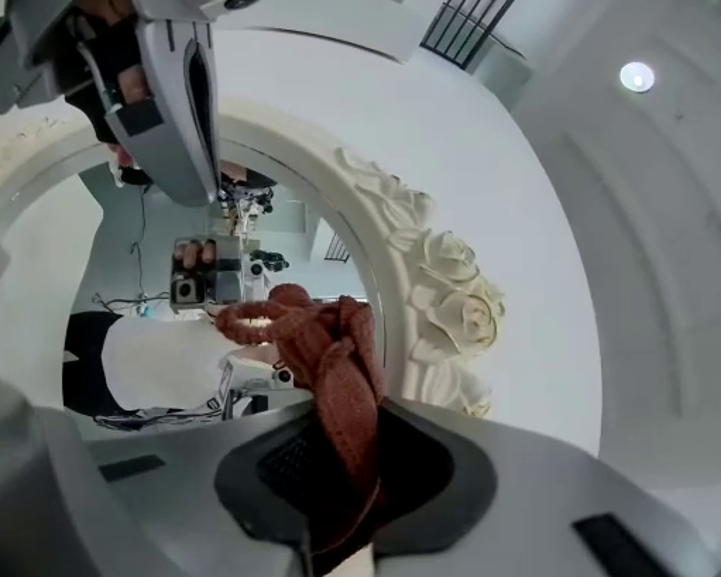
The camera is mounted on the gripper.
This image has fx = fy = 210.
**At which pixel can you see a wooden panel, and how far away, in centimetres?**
Wooden panel not visible.

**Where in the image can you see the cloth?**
(333,366)

